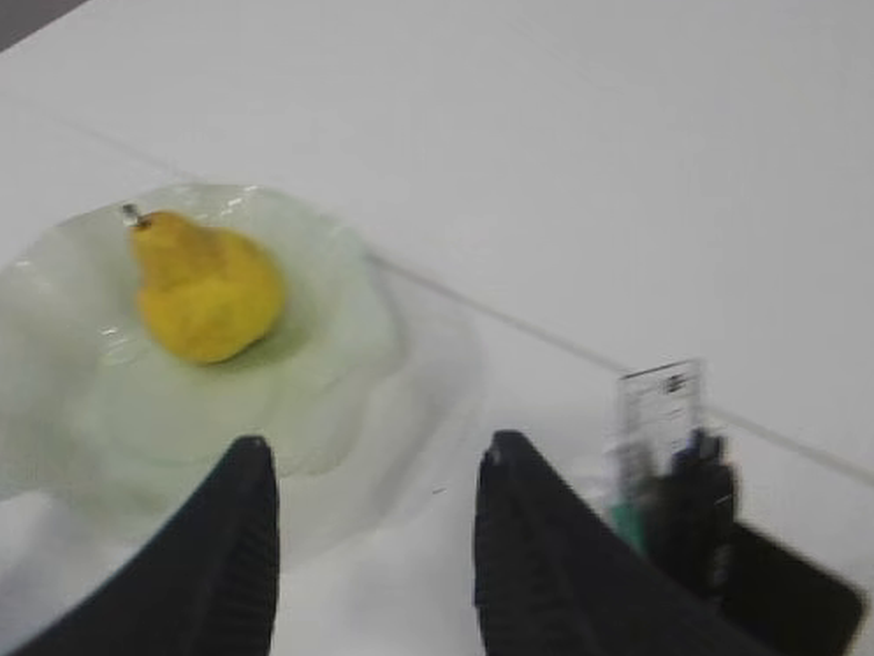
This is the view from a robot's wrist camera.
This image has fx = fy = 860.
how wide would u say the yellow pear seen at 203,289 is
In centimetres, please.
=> around 7 centimetres
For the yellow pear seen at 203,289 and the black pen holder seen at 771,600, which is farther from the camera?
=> the yellow pear
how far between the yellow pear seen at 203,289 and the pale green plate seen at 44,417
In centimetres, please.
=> around 11 centimetres
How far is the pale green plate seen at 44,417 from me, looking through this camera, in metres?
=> around 0.44 metres
